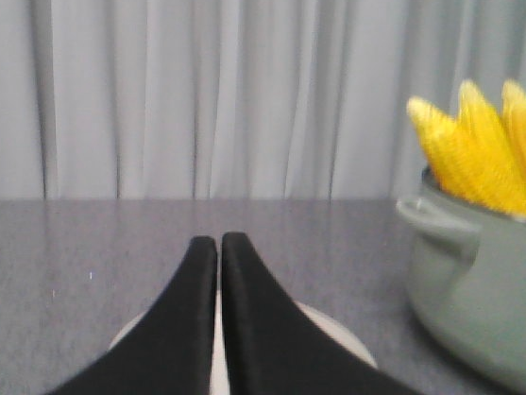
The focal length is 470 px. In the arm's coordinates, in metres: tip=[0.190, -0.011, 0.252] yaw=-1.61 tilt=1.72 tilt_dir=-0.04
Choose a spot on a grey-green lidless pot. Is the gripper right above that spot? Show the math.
Grey-green lidless pot: pixel (467, 286)
Spot straight below the gripper: below the picture
Error right in the picture: about 0.190 m
Error up in the picture: about 0.206 m
Picture right, in the arm's axes = (cos(yaw), sin(yaw)) = (cos(-1.61), sin(-1.61)) = (-0.039, -0.999)
Picture up, in the arm's axes = (-sin(yaw), cos(yaw)) = (0.999, -0.039)
Move = error right * picture right + error up * picture up = 0.190 * (-0.039, -0.999) + 0.206 * (0.999, -0.039) = (0.198, -0.198) m
Target = tip + move = (0.190, -0.011) + (0.198, -0.198) = (0.388, -0.209) m
Length of the move = sqrt(0.198^2 + (-0.198)^2) = 0.280 m
Lined up (within 0.02 m)? 0.280 >= 0.02, so no
